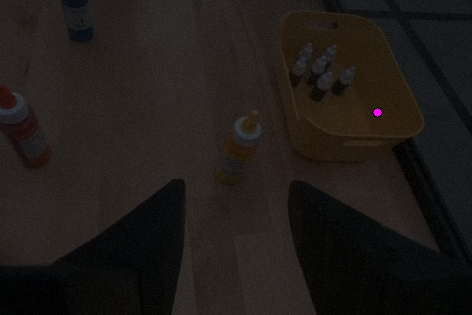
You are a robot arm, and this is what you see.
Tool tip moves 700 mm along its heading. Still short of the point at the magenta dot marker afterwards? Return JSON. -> {"value": false}
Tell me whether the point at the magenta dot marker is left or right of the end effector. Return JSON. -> {"value": "right"}
